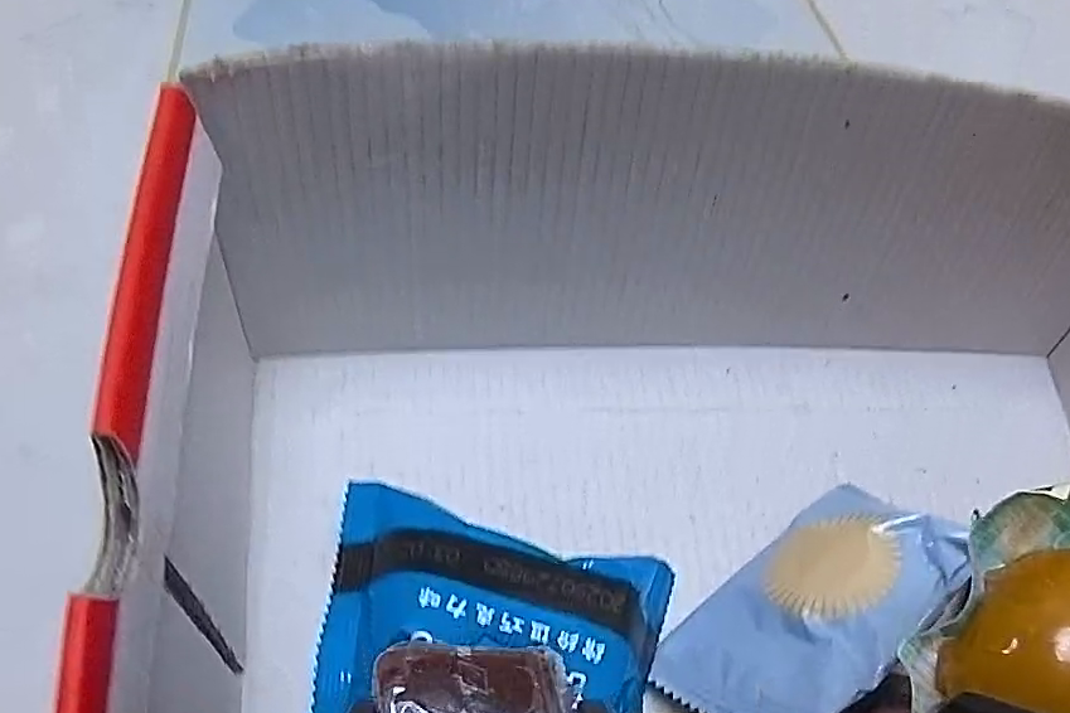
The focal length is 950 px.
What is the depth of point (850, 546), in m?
0.219
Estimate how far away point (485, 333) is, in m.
0.274
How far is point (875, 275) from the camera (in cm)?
25.5
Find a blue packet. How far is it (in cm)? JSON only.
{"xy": [414, 571], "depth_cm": 21.4}
